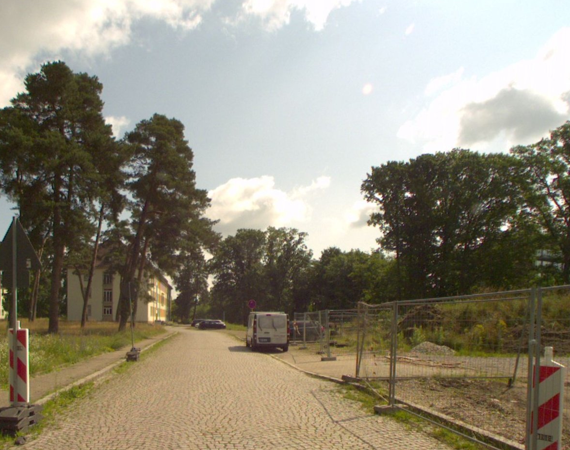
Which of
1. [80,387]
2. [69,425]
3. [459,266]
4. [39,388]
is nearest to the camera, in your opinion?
[69,425]

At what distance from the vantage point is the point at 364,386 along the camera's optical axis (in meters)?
10.8

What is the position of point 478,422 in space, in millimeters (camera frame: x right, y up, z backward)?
(2811, -2913, -7187)

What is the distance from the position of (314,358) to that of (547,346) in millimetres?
11182

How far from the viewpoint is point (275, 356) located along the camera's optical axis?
66.3ft

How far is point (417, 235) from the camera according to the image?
78.0 metres

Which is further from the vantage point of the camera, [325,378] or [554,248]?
[554,248]

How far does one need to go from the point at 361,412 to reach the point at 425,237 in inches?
2696

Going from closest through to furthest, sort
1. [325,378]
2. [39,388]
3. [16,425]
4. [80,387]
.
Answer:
1. [16,425]
2. [39,388]
3. [80,387]
4. [325,378]

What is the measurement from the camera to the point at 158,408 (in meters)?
7.38

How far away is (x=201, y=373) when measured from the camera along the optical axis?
1267 centimetres

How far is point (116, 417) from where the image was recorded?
6.60 metres

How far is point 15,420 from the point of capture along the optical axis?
18.3 feet

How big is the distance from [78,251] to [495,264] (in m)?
58.7

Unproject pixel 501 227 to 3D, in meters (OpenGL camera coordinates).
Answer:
(31.44, -1.18, -79.59)

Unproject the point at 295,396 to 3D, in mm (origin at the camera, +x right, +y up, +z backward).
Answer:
(187, -3415, -9290)

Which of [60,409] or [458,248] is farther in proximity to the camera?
[458,248]

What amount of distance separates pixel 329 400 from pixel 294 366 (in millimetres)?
7176

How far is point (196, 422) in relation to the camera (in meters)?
6.45

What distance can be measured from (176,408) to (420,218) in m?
73.8

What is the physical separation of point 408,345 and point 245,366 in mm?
10873

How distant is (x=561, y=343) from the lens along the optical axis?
23.0 meters
